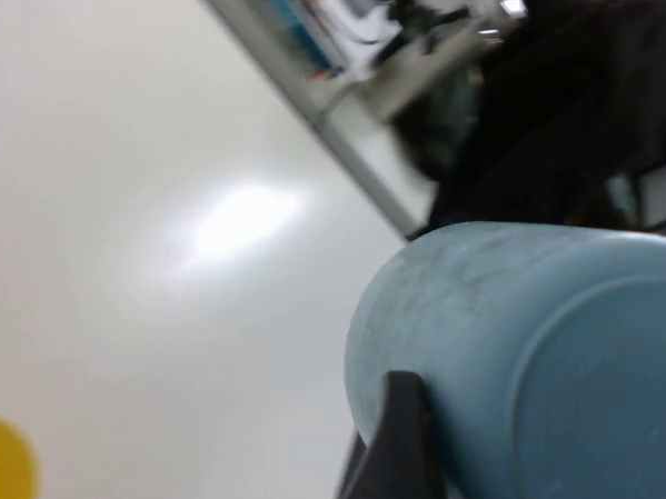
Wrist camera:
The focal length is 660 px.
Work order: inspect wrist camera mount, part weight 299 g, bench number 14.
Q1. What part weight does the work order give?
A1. 299 g

Q2. I'm trying to figure out if the surface at <200, 318> or the surface at <262, 46> is closer to the camera. Which?
A2. The surface at <200, 318>.

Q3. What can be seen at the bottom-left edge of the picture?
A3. part of a rounded yellow object

Q4. Is the surface at <231, 188> at less than 400 mm from the camera?
A4. No.

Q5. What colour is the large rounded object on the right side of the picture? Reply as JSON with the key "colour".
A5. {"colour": "light blue"}

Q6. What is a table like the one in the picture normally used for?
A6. It is used to hold things on a flat surface for working or eating.

Q7. In terms of distance from the camera, does the surface at <409, 126> exceed the surface at <97, 316>?
A7. Yes.

Q8. Could you check if the spot @ <542, 349> is closer to the camera than 40 mm?
A8. No.

